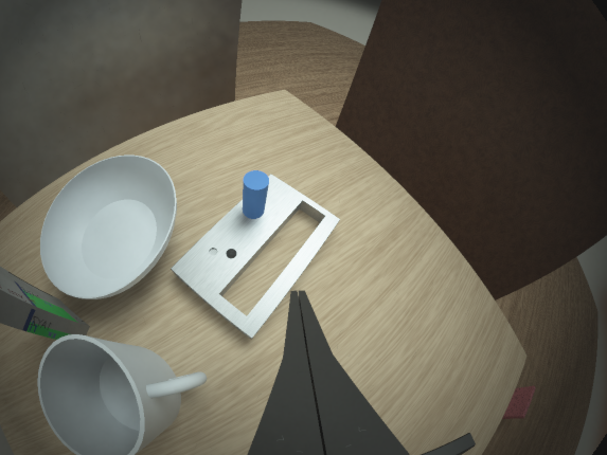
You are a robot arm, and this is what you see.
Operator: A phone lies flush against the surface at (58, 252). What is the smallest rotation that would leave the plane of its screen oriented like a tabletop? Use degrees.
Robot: 53
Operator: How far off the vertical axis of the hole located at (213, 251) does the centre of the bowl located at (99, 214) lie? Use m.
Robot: 0.125
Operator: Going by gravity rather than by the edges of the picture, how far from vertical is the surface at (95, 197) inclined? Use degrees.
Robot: 47
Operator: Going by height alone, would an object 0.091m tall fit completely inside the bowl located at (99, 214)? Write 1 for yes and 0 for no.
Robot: 0
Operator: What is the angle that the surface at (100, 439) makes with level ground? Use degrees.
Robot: 90
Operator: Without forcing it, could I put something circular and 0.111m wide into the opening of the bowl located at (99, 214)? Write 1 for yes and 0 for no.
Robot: 1
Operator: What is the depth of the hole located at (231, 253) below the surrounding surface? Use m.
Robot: 0.017
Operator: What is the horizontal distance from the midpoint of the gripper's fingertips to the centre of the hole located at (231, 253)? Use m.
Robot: 0.079
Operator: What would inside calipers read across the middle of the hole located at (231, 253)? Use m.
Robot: 0.011
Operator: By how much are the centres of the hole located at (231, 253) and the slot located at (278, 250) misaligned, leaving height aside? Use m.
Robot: 0.047
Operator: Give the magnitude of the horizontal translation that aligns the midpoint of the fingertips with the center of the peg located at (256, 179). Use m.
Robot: 0.121
